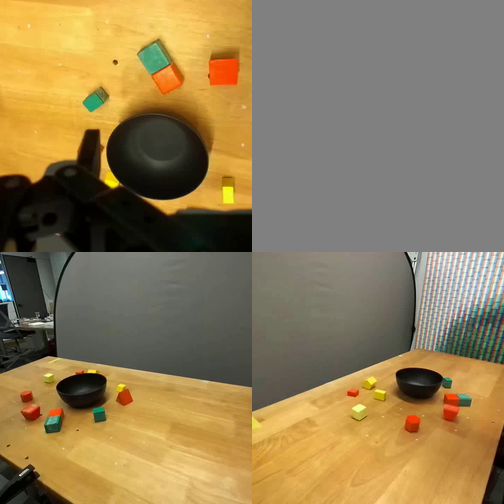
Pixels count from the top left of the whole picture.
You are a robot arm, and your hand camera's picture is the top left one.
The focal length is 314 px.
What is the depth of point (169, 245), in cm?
7.2
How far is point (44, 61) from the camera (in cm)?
56.9
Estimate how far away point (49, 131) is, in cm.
63.4
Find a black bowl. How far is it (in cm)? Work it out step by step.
Location: (161, 141)
Edges: (111, 133), (203, 179)
Apparent span = √((203 - 111)² + (179 - 133)²) = 103 px
Actual span ≈ 17.6 cm
Depth = focal length · actual span / apparent span = 314 · 17.6 / 103 = 53.7 cm
